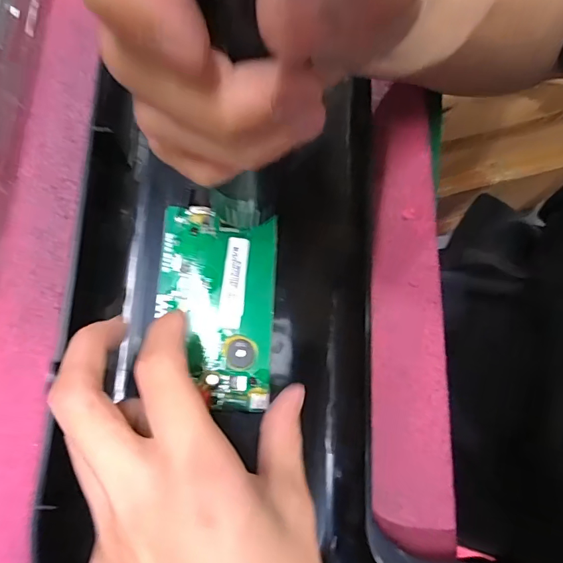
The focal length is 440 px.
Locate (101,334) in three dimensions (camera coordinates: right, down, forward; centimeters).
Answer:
(-7.2, 2.2, 17.1)

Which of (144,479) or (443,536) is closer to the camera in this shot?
(144,479)

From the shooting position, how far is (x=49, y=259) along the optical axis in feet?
0.780

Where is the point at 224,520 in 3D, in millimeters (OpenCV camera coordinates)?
(-17, 72, 128)

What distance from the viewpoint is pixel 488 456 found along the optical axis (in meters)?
0.313

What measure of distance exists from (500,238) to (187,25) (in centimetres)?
38.1

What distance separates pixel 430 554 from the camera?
0.698ft

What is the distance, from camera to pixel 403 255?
0.836 feet

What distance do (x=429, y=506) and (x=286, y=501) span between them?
9.6 centimetres

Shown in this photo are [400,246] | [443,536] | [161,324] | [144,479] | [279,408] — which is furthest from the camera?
[400,246]

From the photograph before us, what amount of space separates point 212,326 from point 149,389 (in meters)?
0.085

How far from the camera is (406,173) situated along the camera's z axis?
0.885 ft

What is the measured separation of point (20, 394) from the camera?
0.216 m

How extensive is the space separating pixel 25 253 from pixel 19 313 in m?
0.034

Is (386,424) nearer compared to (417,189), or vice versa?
(386,424)

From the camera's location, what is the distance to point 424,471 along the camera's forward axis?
224 mm

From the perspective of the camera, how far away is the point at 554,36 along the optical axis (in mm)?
267

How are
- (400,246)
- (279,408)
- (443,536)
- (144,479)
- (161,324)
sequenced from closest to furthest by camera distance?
(144,479) → (161,324) → (279,408) → (443,536) → (400,246)

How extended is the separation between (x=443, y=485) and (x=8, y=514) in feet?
0.703

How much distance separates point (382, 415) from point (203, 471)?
124 mm

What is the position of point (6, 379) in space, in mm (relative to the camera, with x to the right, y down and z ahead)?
(-144, 51, 217)

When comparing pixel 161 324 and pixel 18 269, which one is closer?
pixel 161 324

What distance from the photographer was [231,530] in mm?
128
